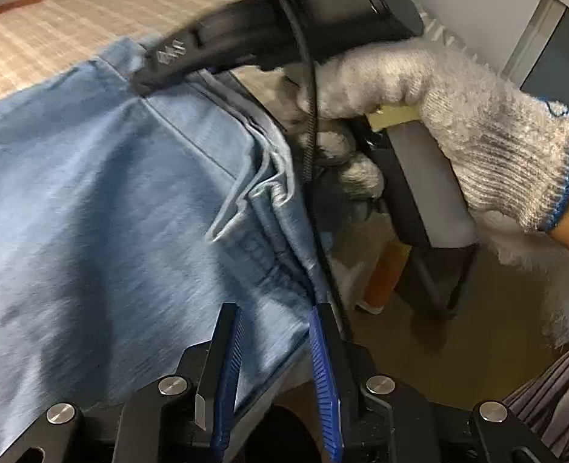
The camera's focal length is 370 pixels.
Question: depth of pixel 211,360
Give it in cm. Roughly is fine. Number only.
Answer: 8

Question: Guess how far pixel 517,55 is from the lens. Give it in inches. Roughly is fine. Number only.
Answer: 39

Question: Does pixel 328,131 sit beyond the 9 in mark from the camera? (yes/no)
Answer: no

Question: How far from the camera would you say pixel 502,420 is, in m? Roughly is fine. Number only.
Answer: 0.06

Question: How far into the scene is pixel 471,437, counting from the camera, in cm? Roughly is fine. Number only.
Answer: 6

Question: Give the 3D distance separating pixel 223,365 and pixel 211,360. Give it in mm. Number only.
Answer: 3

